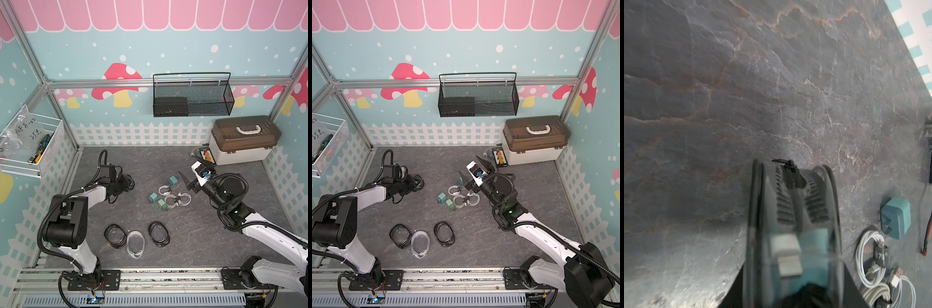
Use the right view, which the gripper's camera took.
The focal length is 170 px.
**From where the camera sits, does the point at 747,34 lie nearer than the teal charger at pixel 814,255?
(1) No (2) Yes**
1

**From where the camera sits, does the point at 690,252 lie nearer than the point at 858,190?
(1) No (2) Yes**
2

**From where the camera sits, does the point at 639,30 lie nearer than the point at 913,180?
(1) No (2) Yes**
2

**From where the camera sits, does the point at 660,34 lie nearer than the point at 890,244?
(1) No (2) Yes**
2

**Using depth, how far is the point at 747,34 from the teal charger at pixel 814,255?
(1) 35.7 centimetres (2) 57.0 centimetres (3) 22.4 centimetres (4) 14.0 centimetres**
4

